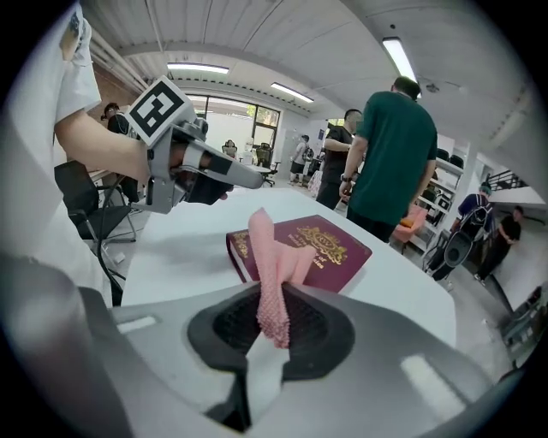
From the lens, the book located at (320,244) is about 8.5 in away.
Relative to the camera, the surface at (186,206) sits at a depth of 13.5 in.
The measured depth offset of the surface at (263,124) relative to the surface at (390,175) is 145.6 in.
